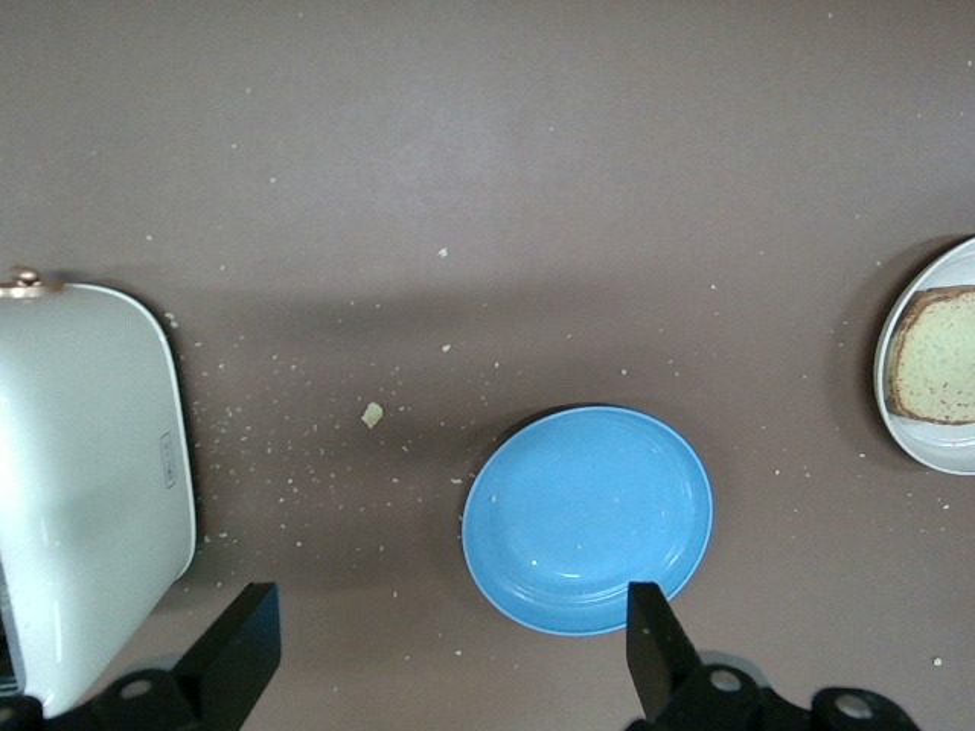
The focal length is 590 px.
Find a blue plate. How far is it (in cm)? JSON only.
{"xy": [590, 503], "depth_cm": 47.4}
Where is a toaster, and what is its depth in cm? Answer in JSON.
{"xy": [96, 486], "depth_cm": 31.7}
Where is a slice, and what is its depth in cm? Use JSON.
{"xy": [933, 343], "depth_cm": 44.4}
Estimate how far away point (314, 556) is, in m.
0.471
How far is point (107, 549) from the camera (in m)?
0.326
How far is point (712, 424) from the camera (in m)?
0.472
